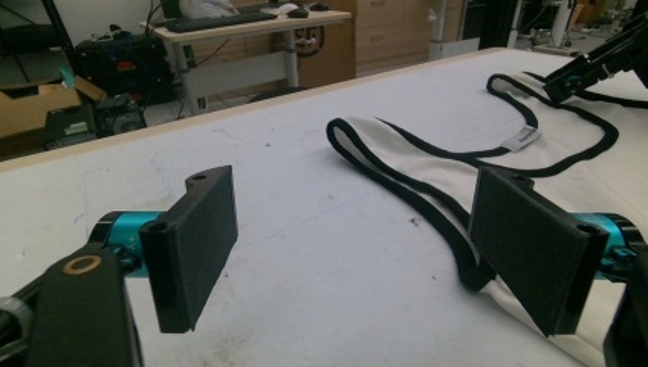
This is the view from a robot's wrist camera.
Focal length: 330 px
Work out how far pixel (230, 120) is from pixel (194, 42). Report lengths in centimetres.
=> About 126.6 cm.
What's the straight distance from pixel (589, 225) over to pixel (257, 240)? Report lengths in centimetres.
=> About 15.8 cm.
Which is the closer of the two, pixel (437, 69) or pixel (257, 240)?
=> Pixel (257, 240).
What's farther from the viewpoint: pixel (624, 58) or pixel (87, 260)?
=> Pixel (624, 58).
how far is it pixel (437, 69) to pixel (87, 260)
Report lengths in centimetres.
=> About 54.3 cm.
